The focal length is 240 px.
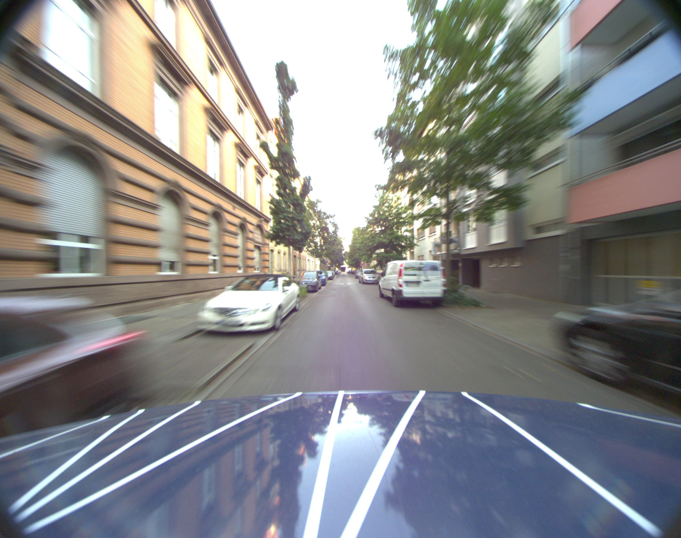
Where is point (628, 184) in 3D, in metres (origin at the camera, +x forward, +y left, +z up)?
(5.94, -7.13, 2.16)

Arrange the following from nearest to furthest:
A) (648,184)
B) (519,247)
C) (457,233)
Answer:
(648,184), (519,247), (457,233)

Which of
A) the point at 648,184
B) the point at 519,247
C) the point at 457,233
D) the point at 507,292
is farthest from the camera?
the point at 457,233

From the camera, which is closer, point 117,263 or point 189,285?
point 117,263

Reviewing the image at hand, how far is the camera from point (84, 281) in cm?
641

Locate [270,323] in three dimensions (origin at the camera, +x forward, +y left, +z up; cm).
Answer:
(561, 167, -122)

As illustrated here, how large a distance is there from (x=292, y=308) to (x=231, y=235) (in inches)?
329

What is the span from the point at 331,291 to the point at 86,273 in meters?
12.9

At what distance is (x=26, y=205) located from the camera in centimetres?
491

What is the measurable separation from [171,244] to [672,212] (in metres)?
14.8

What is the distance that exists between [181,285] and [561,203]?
15.2 metres

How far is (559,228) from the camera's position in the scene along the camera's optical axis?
9.38 metres

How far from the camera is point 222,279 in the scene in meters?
12.8

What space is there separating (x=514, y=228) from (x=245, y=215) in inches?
603

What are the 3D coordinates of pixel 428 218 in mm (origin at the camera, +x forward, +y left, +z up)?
(11925, -4331, 2658)

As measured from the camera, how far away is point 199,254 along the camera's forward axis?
10789 millimetres

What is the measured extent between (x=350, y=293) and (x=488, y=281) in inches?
324

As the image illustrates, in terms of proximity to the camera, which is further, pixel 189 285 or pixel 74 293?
pixel 189 285

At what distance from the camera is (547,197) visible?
31.8 ft

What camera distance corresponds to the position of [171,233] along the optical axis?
379 inches

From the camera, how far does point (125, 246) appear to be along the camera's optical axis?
7.12 meters

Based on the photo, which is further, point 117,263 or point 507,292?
point 507,292

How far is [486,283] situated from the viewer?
45.7 ft
